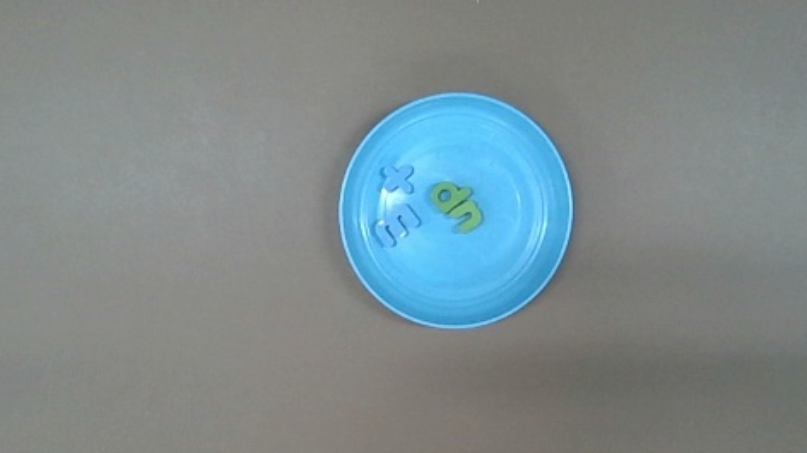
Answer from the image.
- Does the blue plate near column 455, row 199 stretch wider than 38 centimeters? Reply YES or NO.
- NO.
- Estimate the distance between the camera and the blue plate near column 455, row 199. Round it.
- 58 centimeters.
